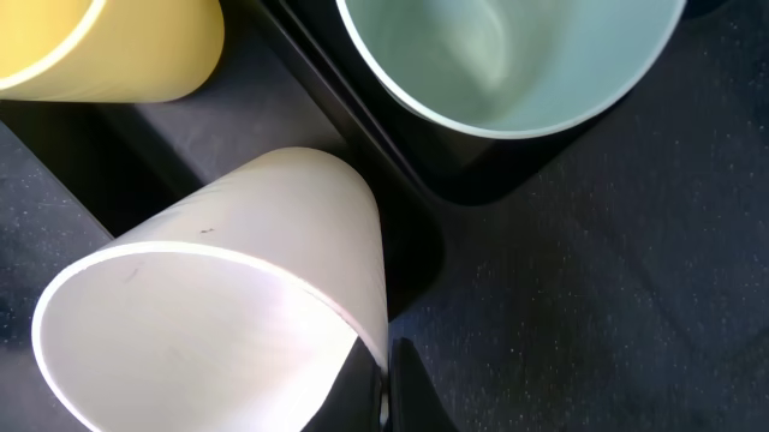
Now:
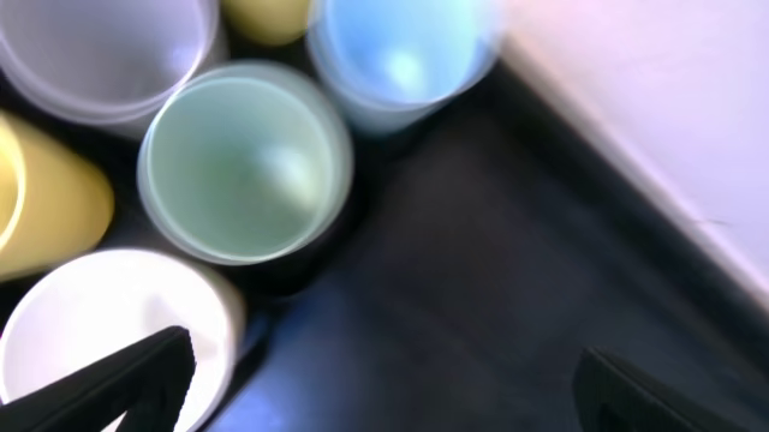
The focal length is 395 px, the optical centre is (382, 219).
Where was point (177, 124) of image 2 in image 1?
out of view
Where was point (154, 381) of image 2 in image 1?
on the gripper
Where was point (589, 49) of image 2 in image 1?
out of view
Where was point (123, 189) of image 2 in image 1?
[238, 17]
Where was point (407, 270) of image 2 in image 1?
[596, 201]
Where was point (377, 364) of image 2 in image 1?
[525, 312]
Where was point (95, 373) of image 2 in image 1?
on the gripper
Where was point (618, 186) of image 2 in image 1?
out of view
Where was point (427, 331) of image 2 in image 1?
[597, 284]
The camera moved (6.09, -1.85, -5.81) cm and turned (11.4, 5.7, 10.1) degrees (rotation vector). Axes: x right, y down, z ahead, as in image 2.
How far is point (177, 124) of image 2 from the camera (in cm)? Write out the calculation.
In image 1: out of view, so can't triangulate
Estimated depth ≈ 14.1 cm
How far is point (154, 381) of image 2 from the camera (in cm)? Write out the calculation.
In image 1: it moves with the camera, so can't triangulate
Estimated depth ≈ 8.1 cm
